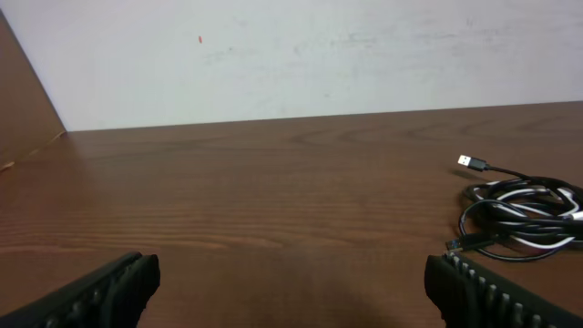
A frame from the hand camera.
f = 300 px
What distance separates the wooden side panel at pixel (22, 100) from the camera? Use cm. 56.7 cm.
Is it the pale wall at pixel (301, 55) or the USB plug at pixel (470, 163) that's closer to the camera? The USB plug.
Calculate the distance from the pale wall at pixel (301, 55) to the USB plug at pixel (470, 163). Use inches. 13.7 in.
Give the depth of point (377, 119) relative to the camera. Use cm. 57.6 cm.
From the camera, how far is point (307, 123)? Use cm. 58.6 cm.
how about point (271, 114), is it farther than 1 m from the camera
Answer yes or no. No.
